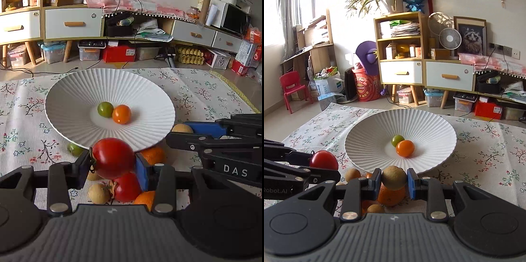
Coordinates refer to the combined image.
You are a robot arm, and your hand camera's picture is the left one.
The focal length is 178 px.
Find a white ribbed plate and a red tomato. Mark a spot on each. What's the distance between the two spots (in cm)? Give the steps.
White ribbed plate: at (74, 104), depth ≈ 29.8 cm
Red tomato: at (113, 157), depth ≈ 13.3 cm
Difference across the image ≈ 8.2 cm
Depth difference = 29.8 - 13.3 = 16.5 cm
Total distance = √(difference across the image² + depth difference²) = √(8.2² + 16.5²) = 18.4 cm
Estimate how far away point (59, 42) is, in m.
1.104
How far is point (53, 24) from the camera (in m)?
0.945
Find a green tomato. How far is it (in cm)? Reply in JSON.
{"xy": [105, 109], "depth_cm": 29.0}
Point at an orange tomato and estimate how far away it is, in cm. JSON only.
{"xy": [121, 114], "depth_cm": 27.9}
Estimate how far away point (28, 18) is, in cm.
86.6
